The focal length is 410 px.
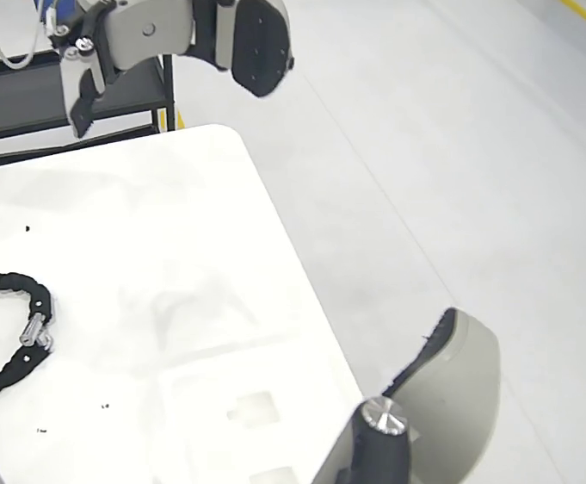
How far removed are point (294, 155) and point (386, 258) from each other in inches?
21.13

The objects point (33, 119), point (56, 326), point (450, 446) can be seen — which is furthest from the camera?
point (33, 119)

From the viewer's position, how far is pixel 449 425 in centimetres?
8.6

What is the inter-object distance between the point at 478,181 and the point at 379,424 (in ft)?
5.870

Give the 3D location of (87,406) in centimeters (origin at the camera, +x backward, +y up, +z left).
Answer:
(-43.7, -19.8, 24.5)

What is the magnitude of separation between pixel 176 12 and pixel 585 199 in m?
1.883

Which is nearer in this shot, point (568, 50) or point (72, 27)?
point (72, 27)

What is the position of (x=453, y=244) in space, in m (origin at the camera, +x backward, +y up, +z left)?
(-1.522, -0.015, -0.508)

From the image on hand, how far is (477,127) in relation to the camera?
1930 millimetres

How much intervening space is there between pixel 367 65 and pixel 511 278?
1.161 meters

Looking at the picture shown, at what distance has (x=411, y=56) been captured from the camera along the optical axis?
2203mm

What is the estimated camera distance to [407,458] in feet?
0.256

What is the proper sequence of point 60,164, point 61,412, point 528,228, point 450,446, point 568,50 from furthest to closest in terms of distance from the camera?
point 568,50 → point 528,228 → point 60,164 → point 61,412 → point 450,446

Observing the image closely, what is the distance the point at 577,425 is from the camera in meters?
1.208

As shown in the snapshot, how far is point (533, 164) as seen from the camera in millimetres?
1843

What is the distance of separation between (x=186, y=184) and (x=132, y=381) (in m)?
0.337

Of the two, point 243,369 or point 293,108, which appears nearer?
point 243,369

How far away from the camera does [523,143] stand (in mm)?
1915

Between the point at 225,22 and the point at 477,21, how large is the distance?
2.633 m

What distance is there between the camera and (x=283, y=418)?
454 millimetres

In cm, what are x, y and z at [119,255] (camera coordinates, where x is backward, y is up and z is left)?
(-57.2, -1.7, 25.4)

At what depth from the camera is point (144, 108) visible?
41.54 inches

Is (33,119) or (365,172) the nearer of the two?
(33,119)
